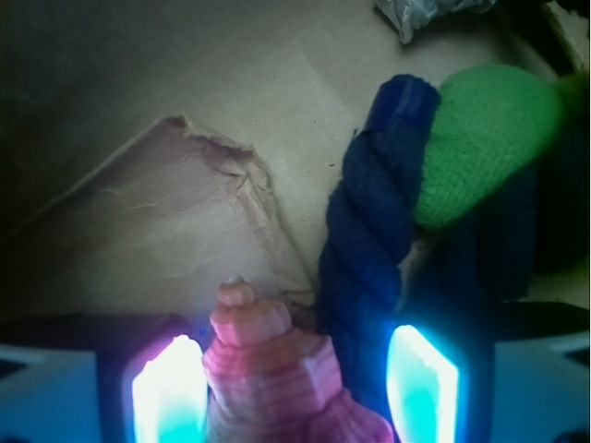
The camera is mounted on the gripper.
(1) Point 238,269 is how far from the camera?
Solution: Approximately 3.0 in.
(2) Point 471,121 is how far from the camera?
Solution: Approximately 2.7 in.
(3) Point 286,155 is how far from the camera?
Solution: Approximately 3.2 in.
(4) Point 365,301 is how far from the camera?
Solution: Approximately 3.0 in.
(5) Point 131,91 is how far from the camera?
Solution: Approximately 3.0 in.
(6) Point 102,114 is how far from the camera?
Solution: Approximately 2.9 in.
